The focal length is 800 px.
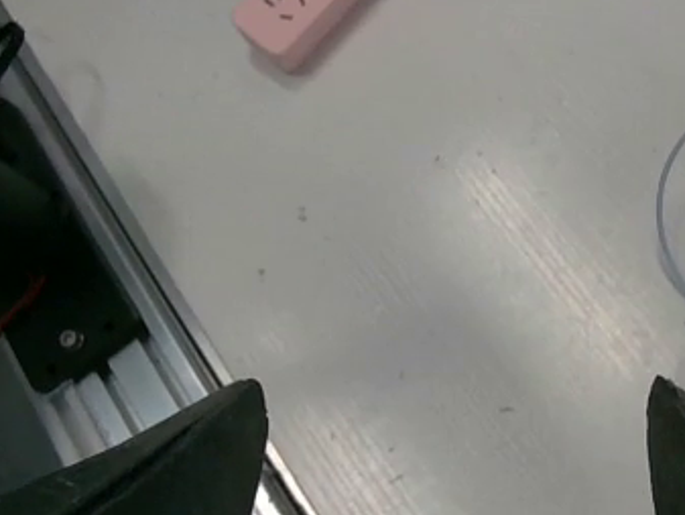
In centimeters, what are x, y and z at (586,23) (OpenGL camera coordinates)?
(14.2, 13.7, -45.7)

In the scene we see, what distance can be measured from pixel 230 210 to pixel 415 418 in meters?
0.170

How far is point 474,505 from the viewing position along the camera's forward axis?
38.5 cm

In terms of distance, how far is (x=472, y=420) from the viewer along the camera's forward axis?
15.74 inches

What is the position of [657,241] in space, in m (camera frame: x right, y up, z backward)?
(0.164, 0.009, -0.399)

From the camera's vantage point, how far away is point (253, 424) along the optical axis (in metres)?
0.147

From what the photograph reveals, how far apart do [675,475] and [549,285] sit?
0.987 ft

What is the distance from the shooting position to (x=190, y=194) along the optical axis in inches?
19.87

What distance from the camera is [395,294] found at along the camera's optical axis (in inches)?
17.23

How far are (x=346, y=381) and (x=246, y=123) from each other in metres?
0.178

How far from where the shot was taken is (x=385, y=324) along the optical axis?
1.424 ft

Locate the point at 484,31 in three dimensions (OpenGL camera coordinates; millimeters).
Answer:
(85, 135, -478)

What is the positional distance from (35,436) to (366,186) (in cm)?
23.4

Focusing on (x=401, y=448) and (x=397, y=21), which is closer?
(x=401, y=448)

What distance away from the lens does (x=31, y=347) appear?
491 millimetres

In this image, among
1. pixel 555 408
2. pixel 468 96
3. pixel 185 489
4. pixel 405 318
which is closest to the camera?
pixel 185 489

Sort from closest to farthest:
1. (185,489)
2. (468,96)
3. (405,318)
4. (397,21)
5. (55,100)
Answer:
(185,489)
(405,318)
(468,96)
(397,21)
(55,100)

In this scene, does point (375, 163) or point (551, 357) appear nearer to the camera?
point (551, 357)

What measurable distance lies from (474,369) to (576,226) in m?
0.094

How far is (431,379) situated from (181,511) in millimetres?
310

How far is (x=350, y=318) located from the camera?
0.442 meters

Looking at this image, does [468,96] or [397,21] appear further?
[397,21]

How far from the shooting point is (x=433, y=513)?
390 mm
